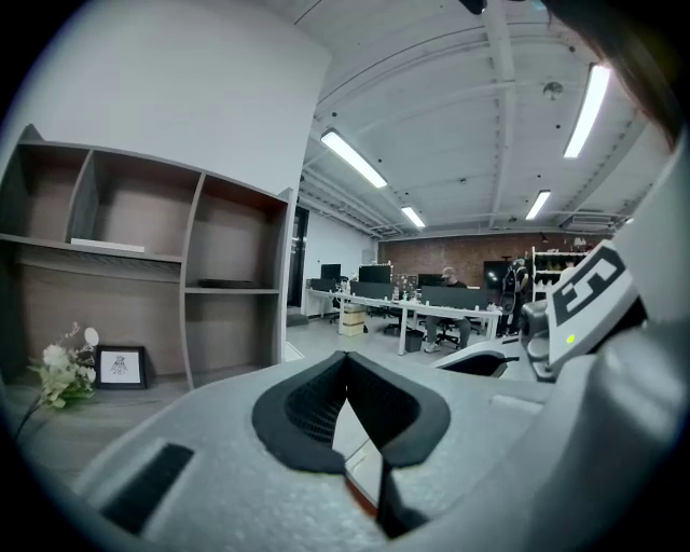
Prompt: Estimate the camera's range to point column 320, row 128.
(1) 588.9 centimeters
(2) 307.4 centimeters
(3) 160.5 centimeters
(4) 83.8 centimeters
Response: (3) 160.5 centimeters

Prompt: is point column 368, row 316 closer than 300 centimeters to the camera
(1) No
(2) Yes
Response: (1) No

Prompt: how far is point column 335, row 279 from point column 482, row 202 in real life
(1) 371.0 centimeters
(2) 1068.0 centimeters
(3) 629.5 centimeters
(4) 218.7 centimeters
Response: (1) 371.0 centimeters

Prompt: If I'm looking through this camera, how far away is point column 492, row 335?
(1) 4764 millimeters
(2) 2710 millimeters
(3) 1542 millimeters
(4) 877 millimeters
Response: (3) 1542 millimeters

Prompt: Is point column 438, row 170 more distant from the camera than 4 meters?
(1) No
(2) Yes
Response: (1) No

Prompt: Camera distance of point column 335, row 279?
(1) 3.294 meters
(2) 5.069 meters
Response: (1) 3.294 meters

